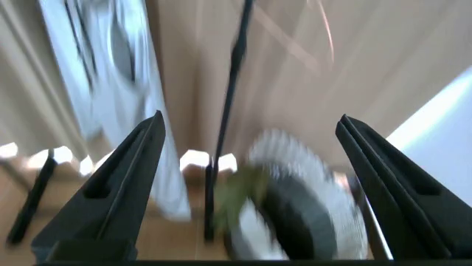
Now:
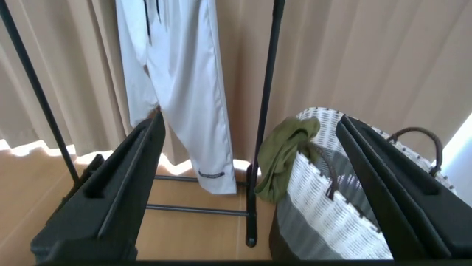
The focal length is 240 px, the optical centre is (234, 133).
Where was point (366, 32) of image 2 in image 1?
[322, 63]
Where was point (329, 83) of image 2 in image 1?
[284, 101]
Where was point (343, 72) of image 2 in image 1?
[297, 94]
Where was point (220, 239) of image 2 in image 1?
[181, 241]
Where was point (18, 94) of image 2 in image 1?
out of view
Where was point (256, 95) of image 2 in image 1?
[214, 110]
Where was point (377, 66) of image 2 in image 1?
[328, 91]
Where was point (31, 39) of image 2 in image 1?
out of view
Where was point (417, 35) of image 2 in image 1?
[365, 71]
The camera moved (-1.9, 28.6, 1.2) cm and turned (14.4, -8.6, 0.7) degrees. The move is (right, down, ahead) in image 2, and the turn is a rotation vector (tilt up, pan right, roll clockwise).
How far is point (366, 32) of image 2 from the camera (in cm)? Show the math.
In image 1: (322, 63)
Lens distortion: small
Without the rotation = (322, 63) rotated by (-14.4, 8.6, -0.7) degrees = (360, 121)
Shift in y = 121 - 32 = 89 px
Pixels from centre = 121 - 133 = -12 px
Depth = (focal length * move down - pixels from centre * move ahead) / shift = (240 * 28.6 - (-12) * 1.2) / 89 = (6864 - (-14.4)) / 89 = 6878.4 / 89 = 77.3 cm
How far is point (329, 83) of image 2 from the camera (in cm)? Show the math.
In image 1: (284, 101)
Lens distortion: small
Without the rotation = (284, 101) rotated by (-14.4, 8.6, -0.7) degrees = (323, 161)
Shift in y = 161 - 83 = 78 px
Pixels from centre = 161 - 133 = 28 px
Depth = (focal length * move down - pixels from centre * move ahead) / shift = (240 * 28.6 - 28 * 1.2) / 78 = (6864 - 33.6) / 78 = 6830.4 / 78 = 87.6 cm
